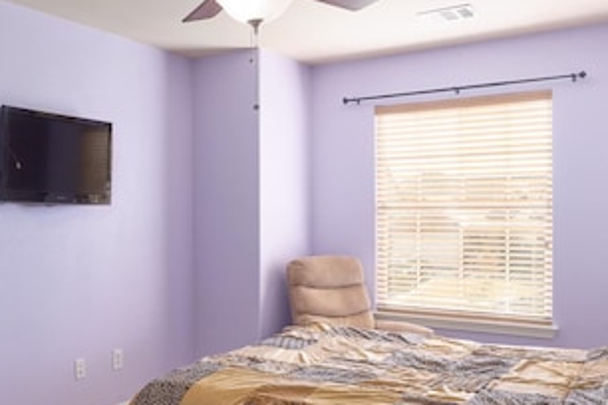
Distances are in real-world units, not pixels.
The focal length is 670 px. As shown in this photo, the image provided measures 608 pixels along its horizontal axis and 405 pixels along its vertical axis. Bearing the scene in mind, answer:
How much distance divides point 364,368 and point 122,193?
226cm

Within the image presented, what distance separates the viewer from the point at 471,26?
4.28 meters

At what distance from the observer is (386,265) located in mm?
5009

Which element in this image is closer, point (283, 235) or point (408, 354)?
point (408, 354)

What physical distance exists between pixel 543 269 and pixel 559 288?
0.16 metres

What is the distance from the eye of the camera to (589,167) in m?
4.35

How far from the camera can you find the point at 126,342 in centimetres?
433

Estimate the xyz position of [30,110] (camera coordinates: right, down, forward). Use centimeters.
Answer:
(-154, -52, 364)

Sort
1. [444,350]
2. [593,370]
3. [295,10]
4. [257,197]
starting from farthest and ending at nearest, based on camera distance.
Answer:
[257,197], [295,10], [444,350], [593,370]

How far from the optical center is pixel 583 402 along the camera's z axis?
2.23m

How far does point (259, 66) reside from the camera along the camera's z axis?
15.3ft

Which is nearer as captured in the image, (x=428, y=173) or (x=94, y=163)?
(x=94, y=163)

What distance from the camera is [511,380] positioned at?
8.46ft

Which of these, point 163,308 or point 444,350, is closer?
point 444,350

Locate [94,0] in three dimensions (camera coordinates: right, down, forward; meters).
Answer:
(-1.14, -1.09, 3.59)

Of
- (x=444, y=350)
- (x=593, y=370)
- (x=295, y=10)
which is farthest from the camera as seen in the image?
(x=295, y=10)

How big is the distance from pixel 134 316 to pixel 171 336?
43cm

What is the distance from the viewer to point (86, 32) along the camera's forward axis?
4.08m

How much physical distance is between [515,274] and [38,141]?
10.2ft

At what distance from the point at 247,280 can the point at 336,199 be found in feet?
3.29

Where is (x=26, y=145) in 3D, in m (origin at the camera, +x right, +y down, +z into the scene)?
(-1.53, -0.31, 3.57)

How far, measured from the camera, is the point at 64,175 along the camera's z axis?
3.77 m

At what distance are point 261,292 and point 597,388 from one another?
2.60 m
